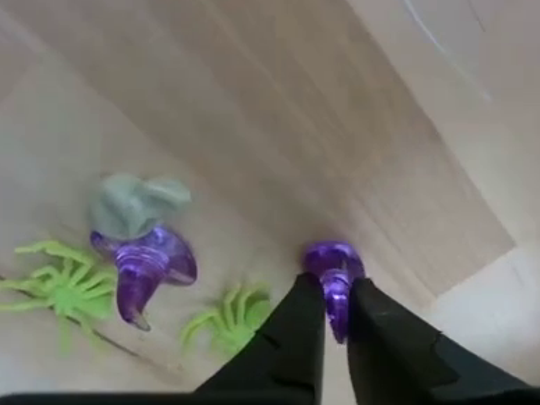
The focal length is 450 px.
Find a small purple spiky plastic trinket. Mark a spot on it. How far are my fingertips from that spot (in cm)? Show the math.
Where the fingertips would meet: pixel (344, 300), depth: about 10.9 cm
Small purple spiky plastic trinket: pixel (153, 259), depth: about 9.6 cm
Ahead = object depth - fingertip depth = 9.6 - 10.9 = -1.3 cm
Right of the fingertips: about -4.2 cm
Down from the fingertips: about -1.1 cm
Distance = sqrt(ahead^2 + right^2 + down^2) = sqrt((-1.3)^2 + (-4.2)^2 + (-1.1)^2) = 4.5 cm
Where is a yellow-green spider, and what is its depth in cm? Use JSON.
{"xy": [234, 319], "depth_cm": 11.5}
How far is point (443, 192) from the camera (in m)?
0.102
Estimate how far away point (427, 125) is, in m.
0.093
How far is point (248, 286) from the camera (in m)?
0.110
